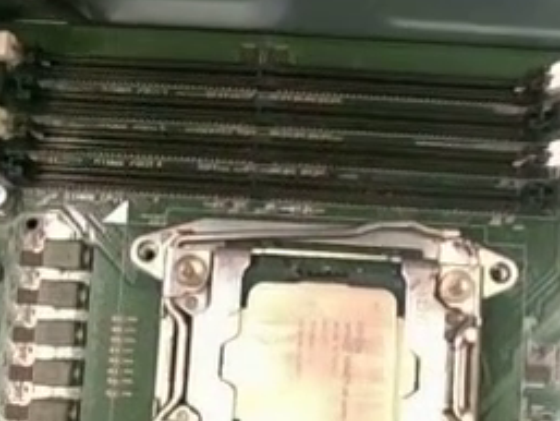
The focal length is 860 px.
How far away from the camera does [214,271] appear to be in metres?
0.23

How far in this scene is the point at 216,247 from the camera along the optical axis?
0.23 metres

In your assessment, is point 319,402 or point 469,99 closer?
point 319,402

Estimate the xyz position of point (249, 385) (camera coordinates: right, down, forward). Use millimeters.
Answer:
(-8, 45, 221)

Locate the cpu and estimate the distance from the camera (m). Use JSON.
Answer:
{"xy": [321, 361], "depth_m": 0.221}

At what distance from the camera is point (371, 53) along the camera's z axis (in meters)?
0.24

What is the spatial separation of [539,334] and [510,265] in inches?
0.79

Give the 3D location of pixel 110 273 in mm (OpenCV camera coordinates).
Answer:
(-46, 17, 233)

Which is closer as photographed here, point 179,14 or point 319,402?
point 319,402

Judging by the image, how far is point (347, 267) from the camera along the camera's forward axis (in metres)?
0.23

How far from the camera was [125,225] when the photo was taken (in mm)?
236

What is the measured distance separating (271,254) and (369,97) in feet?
0.17

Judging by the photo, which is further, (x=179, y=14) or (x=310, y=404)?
(x=179, y=14)

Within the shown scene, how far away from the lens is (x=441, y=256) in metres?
0.23

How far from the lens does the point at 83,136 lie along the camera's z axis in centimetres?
23.7

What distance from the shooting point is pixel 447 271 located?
0.23m

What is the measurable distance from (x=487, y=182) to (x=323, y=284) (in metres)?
0.05

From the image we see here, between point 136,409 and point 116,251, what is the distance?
0.139ft
